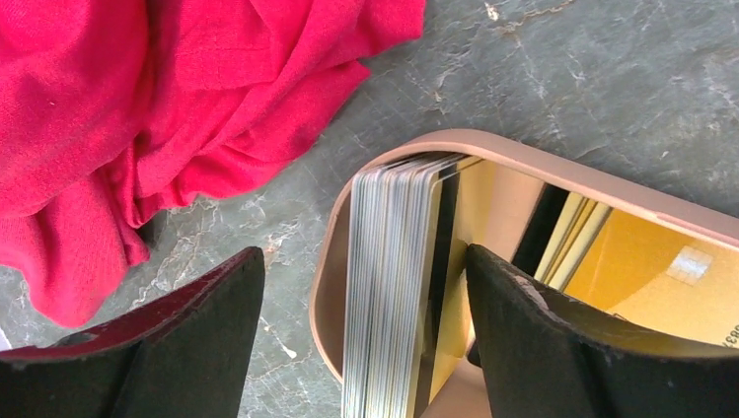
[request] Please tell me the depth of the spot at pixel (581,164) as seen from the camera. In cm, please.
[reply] 14.7 centimetres or so.
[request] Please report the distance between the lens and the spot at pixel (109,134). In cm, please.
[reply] Looks like 14.6 centimetres.
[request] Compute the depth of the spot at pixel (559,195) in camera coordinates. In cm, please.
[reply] Approximately 14.3 centimetres.
